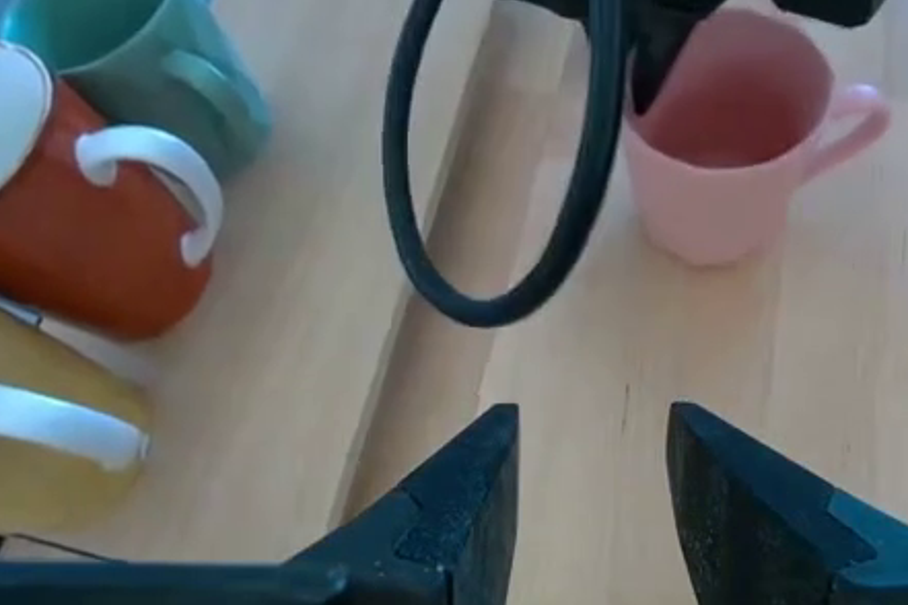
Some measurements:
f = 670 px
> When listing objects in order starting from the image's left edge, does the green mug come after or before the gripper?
before
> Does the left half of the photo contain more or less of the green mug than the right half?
more
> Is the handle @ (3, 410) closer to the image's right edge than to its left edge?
no
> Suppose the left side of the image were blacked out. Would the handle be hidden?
yes
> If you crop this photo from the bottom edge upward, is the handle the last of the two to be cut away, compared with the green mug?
no
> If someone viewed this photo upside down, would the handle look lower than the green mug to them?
no
